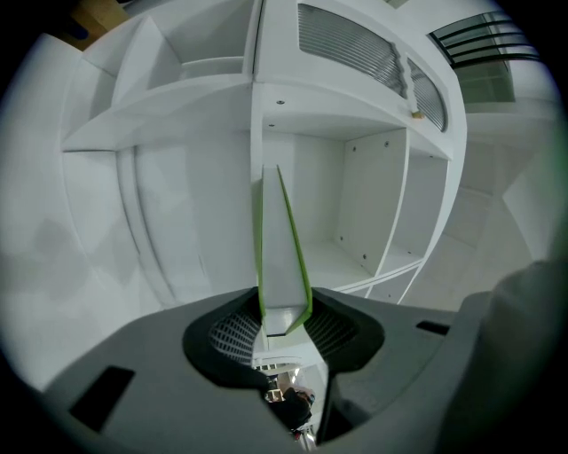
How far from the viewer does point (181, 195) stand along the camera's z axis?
37.1 cm

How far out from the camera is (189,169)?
35.1cm

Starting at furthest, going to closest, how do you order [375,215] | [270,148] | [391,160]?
1. [270,148]
2. [375,215]
3. [391,160]

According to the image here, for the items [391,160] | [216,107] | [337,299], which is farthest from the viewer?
[391,160]

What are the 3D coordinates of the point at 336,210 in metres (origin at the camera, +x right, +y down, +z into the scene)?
(0.199, -0.053, 0.488)

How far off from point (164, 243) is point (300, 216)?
52.4cm

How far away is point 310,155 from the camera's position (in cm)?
40.3

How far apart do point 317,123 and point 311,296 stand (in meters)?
0.361

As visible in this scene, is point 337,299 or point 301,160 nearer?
point 337,299

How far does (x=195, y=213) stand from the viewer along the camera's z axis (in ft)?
1.315

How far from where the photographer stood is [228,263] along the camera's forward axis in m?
0.489

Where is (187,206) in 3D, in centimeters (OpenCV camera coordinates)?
(-32.2, -6.1, 38.7)

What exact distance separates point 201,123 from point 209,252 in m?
0.414

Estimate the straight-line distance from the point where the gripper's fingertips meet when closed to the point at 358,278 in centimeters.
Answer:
30.3

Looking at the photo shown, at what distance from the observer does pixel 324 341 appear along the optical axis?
0.069 m

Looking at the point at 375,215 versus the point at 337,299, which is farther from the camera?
the point at 375,215

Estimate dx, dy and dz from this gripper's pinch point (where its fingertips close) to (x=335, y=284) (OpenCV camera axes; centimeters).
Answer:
(12.3, 10.0, 20.3)

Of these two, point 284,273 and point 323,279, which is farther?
point 323,279

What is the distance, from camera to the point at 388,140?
0.815ft

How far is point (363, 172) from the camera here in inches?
13.76

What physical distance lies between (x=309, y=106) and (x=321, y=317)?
30.7cm

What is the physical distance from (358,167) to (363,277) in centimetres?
32.7

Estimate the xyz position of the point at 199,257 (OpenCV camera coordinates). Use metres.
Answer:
(-0.327, 0.128, 0.456)

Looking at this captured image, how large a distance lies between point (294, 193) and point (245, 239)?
0.236 m

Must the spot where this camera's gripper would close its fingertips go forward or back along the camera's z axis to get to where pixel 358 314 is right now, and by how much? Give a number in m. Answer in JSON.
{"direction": "back", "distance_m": 0.059}

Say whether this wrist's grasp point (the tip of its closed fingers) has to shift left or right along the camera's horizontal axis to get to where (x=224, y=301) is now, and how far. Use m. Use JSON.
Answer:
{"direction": "left", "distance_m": 0.043}

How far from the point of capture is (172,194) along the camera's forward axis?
0.362 metres
